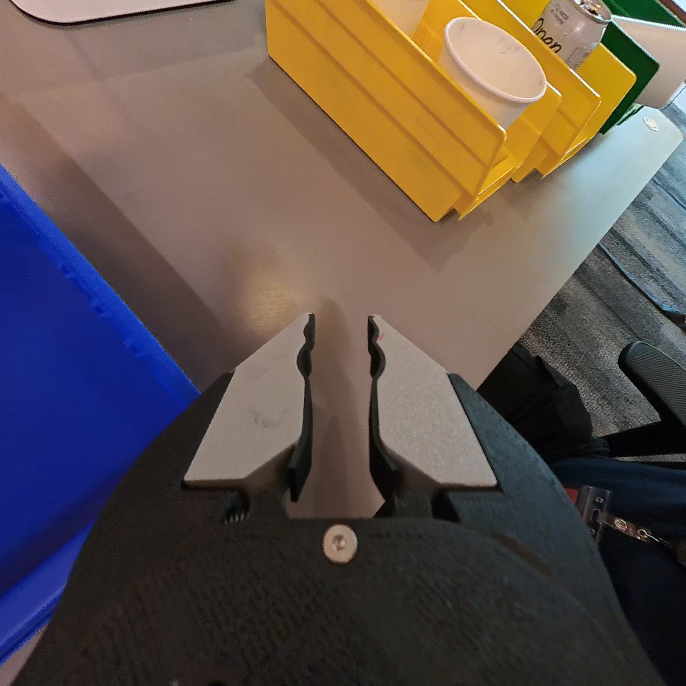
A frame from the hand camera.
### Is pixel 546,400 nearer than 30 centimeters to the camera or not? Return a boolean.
false

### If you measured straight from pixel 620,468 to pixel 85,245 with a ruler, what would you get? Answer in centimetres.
about 62.6 centimeters

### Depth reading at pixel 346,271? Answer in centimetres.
about 25.5 centimeters

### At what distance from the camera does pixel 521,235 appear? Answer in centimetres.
about 33.4 centimeters

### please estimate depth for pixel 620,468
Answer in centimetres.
about 38.2 centimeters

